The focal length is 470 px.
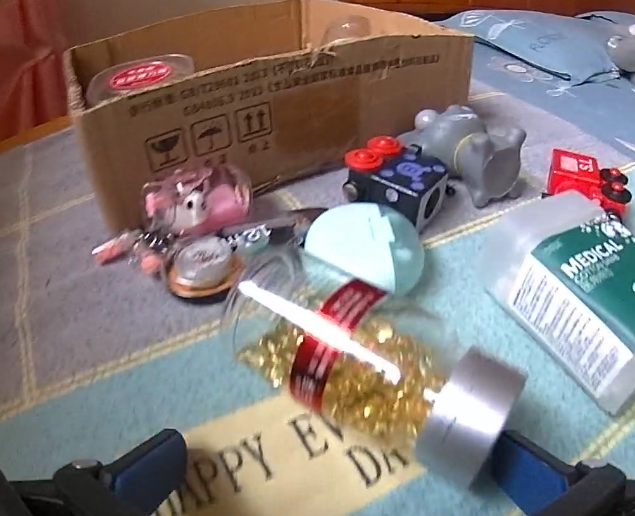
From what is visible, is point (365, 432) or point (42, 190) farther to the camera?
point (42, 190)

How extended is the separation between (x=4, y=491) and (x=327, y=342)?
96mm

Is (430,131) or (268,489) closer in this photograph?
(268,489)

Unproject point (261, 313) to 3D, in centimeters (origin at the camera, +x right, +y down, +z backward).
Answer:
(-1.8, 1.8, -15.1)

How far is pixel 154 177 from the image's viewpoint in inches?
9.12

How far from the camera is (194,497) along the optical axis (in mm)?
136

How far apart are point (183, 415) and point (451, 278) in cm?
13.2

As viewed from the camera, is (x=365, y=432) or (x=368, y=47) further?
(x=368, y=47)

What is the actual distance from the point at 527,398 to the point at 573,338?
29 mm

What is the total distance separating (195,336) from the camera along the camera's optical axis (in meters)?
0.191

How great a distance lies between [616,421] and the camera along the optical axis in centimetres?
14.8

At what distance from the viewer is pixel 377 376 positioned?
129mm

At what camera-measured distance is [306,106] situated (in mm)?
257

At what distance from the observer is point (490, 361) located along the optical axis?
125 mm

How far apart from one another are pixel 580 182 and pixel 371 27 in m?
0.235

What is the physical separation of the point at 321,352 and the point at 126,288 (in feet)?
0.404

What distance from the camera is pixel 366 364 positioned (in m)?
0.131

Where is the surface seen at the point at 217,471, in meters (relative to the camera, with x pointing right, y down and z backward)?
(-0.034, 0.070, -0.143)

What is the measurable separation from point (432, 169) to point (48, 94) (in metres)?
0.758

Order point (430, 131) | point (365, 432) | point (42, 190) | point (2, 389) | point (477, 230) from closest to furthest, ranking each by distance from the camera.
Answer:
1. point (365, 432)
2. point (2, 389)
3. point (477, 230)
4. point (430, 131)
5. point (42, 190)

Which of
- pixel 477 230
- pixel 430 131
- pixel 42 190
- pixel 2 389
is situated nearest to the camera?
pixel 2 389

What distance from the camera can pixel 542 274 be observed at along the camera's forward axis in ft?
0.527

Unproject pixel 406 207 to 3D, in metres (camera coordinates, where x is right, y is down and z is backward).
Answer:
(0.043, -0.025, -0.228)
